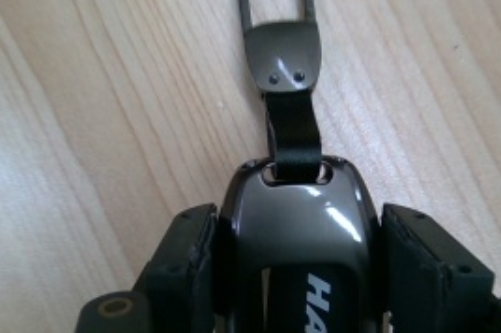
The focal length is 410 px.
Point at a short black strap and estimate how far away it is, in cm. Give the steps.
Position in the image: (294, 133)
Edges: (270, 139), (318, 134)
Size in the image = sqrt((318 - 270)**2 + (139 - 134)**2) = 48 px
Real size ~ 1.0 cm
Distance = focal length * real size / size in the image = 410 * 1.0 / 48 = 8.5 cm
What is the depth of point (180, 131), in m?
0.119
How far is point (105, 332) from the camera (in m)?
0.061
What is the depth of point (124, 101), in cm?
11.9
